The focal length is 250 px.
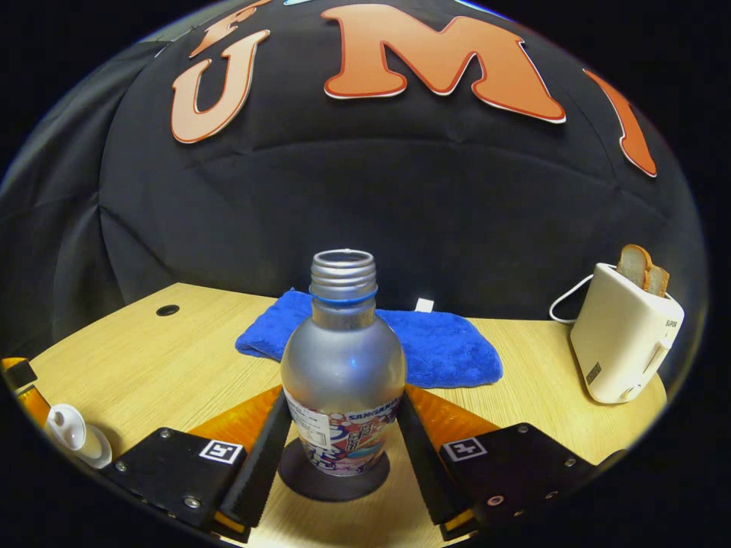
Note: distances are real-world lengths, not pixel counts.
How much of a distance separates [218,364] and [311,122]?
0.399 metres

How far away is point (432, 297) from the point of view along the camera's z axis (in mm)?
385

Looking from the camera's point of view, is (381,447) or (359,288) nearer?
(359,288)

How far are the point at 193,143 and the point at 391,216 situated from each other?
423mm

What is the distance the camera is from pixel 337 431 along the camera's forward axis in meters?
0.090

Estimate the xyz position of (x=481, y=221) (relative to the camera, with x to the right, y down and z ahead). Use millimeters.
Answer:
(163, -82, 311)

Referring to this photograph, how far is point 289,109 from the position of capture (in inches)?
10.90

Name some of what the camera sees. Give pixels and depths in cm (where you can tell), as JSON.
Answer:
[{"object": "coaster", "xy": [332, 482]}, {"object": "lid", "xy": [71, 434]}, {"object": "towel", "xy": [445, 350], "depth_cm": 27.6}]

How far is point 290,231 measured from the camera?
383mm

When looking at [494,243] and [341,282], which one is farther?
[494,243]

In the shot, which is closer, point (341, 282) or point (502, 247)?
point (341, 282)

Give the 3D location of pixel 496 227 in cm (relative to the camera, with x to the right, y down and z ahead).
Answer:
(18.7, -7.5, 30.9)

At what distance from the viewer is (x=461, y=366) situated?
0.820 ft

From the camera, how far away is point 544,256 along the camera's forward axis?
0.309m

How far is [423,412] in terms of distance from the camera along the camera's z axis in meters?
0.101

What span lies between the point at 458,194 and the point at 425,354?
0.768 ft

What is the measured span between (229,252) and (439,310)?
0.411 m

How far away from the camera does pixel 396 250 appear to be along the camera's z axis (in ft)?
1.181
